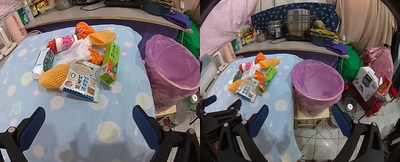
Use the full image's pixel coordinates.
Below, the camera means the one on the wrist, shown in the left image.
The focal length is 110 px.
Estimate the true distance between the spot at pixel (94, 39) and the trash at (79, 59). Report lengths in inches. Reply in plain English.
The trash at (79, 59) lies at a distance from the spot at pixel (94, 39) of about 3.9 inches.
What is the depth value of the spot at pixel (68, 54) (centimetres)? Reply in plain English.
The spot at pixel (68, 54) appears at a camera distance of 34.9 centimetres.
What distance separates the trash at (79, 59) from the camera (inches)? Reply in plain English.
Along the camera's viewing axis, the trash at (79, 59) is 11.8 inches out.
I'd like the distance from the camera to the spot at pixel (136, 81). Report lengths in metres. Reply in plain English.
The estimated depth of the spot at pixel (136, 81) from the camera is 0.300 metres.
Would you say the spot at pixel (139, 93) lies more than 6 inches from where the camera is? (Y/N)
Y
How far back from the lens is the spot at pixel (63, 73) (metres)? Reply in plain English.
The spot at pixel (63, 73) appears at a camera distance of 0.267 metres.
